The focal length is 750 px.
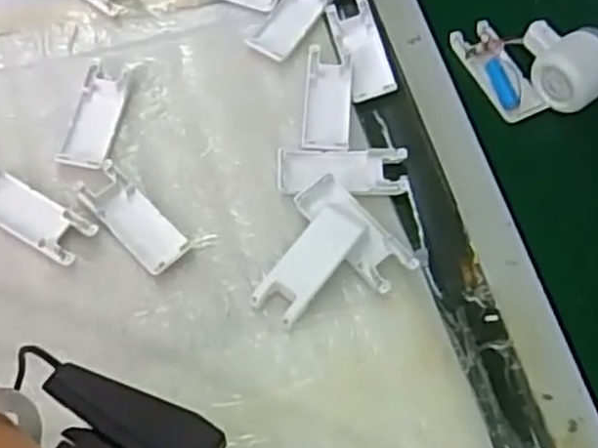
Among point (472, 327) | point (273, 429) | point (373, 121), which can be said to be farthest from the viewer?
point (373, 121)

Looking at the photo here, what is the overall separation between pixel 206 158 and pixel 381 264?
0.557 ft

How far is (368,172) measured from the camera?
0.62 metres

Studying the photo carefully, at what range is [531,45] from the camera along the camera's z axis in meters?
0.67

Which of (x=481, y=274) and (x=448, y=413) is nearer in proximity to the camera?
(x=448, y=413)

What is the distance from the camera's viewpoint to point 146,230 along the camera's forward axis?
0.59 metres

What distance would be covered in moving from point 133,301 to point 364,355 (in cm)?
18.1

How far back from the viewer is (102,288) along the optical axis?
22.66 inches

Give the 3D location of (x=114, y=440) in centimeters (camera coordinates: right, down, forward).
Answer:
(-7.0, 8.2, 28.2)

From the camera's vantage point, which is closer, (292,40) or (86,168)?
(86,168)

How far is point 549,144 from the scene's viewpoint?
90.6cm

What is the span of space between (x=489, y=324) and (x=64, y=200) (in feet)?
1.14

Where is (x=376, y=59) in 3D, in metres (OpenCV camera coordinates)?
(0.069, -0.146, 0.669)

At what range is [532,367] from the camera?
1.867ft

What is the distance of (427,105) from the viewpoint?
67.4 centimetres

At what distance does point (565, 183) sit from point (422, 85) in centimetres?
32.0

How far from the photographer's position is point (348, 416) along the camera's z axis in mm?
534

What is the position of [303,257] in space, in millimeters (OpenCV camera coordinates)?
(3, 26, 578)

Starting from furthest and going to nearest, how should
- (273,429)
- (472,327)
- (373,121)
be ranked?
(373,121) → (472,327) → (273,429)

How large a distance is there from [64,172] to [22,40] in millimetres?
145

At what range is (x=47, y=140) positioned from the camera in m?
0.62

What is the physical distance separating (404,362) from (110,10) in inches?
16.00

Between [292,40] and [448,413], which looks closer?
[448,413]
